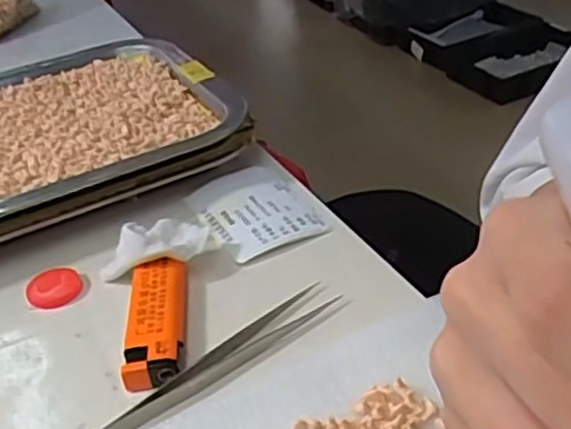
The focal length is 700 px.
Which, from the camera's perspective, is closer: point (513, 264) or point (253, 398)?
point (513, 264)

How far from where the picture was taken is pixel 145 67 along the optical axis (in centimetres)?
48.5

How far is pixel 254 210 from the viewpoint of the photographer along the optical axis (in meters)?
0.373

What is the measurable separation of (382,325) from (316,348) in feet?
0.098

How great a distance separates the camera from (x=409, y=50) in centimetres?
239.2

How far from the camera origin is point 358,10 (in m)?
2.412

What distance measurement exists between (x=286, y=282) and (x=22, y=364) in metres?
0.120

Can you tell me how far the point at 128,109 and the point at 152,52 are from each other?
0.299 ft

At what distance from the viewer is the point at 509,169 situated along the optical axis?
1.169 feet

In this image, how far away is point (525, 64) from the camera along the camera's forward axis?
2175mm

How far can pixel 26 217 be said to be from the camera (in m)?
0.354

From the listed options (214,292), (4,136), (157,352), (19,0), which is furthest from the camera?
(19,0)

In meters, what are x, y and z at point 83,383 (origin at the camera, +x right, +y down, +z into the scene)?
(-0.084, 0.070, 0.292)

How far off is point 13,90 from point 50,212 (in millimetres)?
155

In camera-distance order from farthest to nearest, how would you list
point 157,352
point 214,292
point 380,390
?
point 214,292 → point 157,352 → point 380,390

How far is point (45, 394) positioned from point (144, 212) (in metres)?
0.126

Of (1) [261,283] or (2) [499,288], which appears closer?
(2) [499,288]

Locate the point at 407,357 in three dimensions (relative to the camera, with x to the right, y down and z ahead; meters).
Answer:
(0.049, 0.057, 0.275)

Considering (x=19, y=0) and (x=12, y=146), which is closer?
(x=12, y=146)

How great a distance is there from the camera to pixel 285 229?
1.175ft

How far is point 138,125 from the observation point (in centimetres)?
41.5

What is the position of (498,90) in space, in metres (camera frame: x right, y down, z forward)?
(0.667, -0.389, 2.156)

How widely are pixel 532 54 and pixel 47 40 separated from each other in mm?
1872
